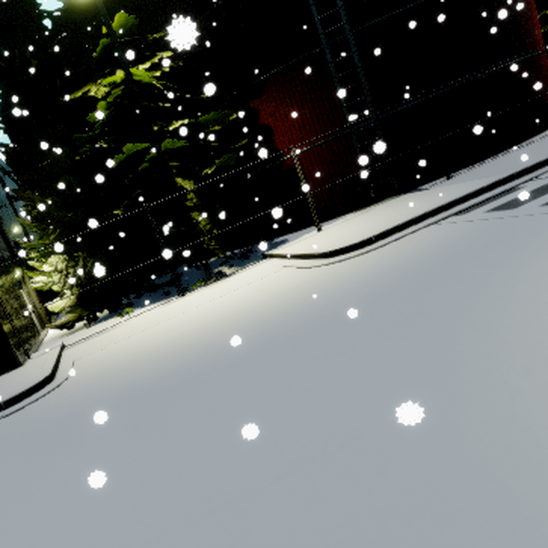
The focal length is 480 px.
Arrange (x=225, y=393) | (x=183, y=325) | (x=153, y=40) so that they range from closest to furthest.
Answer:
(x=225, y=393), (x=183, y=325), (x=153, y=40)

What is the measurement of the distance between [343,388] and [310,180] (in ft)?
51.5

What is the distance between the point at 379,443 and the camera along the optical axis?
416cm

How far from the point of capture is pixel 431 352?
559cm

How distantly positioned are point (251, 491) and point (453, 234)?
816cm

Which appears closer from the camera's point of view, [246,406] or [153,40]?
[246,406]

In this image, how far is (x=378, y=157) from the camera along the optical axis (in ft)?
64.8

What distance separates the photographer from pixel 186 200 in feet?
55.1

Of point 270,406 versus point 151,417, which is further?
point 151,417

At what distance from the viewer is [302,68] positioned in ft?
63.4

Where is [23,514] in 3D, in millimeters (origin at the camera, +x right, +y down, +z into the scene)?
(-2825, 2715, 4841)

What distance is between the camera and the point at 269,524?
3515mm

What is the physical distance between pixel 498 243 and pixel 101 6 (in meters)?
12.8

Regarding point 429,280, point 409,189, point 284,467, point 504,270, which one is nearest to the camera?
point 284,467

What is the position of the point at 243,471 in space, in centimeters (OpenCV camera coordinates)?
(-29, 185, 433)

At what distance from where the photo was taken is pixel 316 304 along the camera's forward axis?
9.24 meters

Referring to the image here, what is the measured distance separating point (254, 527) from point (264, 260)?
517 inches

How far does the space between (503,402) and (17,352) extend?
12.9 m

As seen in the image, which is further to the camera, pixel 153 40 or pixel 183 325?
pixel 153 40

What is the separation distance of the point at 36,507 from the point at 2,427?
446 centimetres

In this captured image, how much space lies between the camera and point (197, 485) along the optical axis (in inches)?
171

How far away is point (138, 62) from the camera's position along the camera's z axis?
17.2 metres

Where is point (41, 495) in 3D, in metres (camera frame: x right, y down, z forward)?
(-2.75, 2.63, 5.13)
